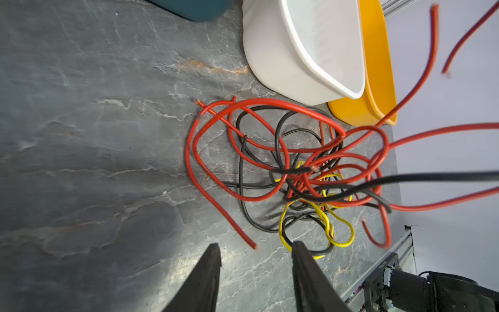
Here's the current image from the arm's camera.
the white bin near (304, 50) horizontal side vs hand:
Right.
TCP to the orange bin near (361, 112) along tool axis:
0.197 m.
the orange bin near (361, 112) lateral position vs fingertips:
0.165 m to the right.
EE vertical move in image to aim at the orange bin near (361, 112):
Up.
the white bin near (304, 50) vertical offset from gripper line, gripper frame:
0.093 m up.
